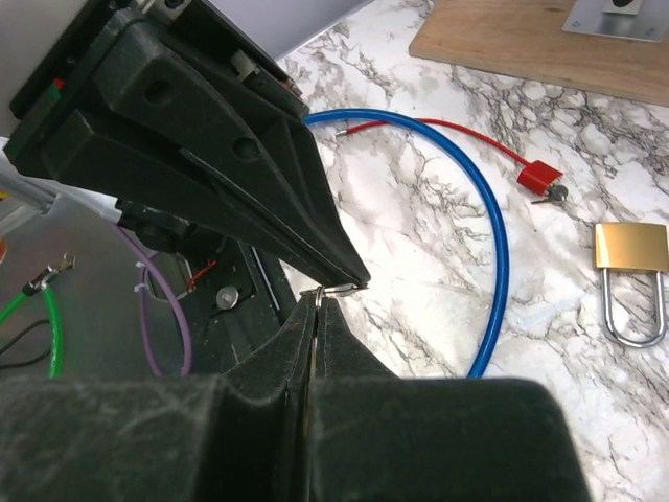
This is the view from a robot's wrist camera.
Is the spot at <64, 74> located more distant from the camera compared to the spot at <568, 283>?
No.
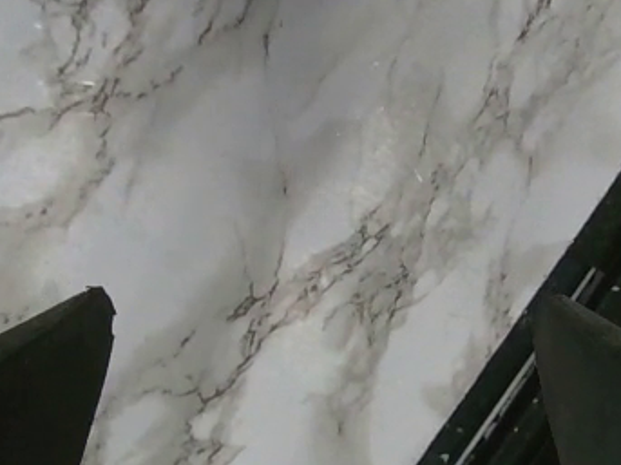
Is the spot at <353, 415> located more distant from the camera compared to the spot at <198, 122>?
Yes.
